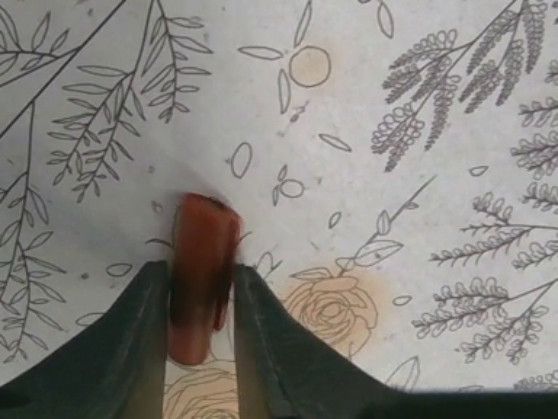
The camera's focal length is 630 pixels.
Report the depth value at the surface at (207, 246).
Maybe 14.5 cm.
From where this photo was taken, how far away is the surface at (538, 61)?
Somewhere near 14.5 cm.
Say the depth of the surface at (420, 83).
Close to 14.3 cm.
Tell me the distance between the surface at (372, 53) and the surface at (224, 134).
roughly 3.7 cm
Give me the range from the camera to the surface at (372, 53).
13.8 cm from the camera.
